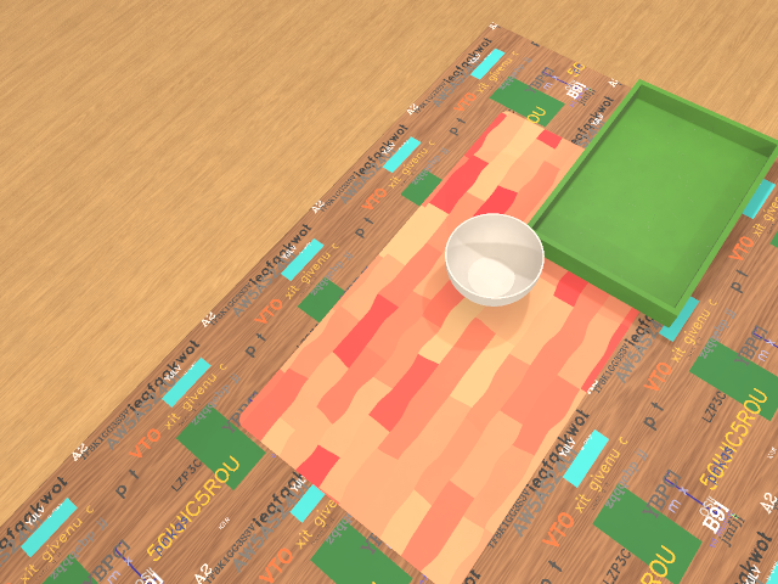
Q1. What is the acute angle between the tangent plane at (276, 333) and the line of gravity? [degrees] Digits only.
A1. 90

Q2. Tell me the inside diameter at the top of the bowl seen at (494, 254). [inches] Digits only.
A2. 4.5

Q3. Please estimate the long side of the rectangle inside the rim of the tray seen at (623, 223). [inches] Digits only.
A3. 11.5

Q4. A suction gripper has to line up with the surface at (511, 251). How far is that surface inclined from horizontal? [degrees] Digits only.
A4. 44

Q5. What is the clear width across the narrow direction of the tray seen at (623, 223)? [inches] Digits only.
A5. 7.7

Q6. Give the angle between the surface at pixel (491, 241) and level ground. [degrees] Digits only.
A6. 49

